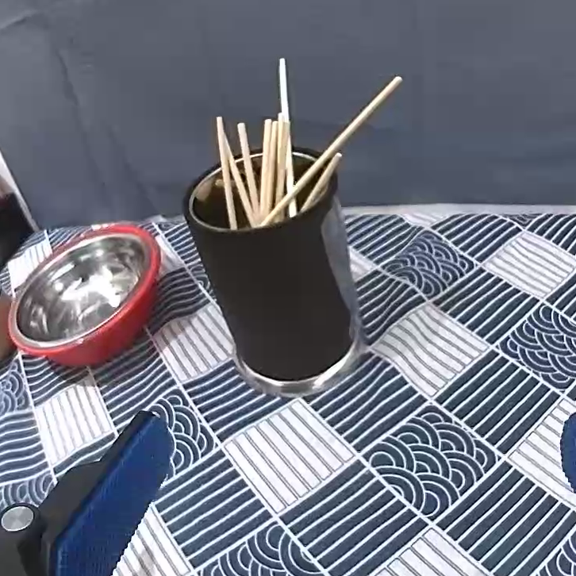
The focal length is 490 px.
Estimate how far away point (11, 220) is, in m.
0.586
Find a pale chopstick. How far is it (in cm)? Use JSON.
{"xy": [327, 157], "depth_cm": 33.0}
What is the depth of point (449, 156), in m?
0.491
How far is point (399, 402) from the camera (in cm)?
37.3
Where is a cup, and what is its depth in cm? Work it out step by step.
Position in the image: (282, 286)
Endpoints: (212, 287), (349, 265)
Apparent size = sqrt((349 - 212)^2 + (287 - 265)^2) = 139 px
True size: about 9.9 cm
Distance = focal length * true size / apparent size = 490 * 9.9 / 139 = 34.9 cm
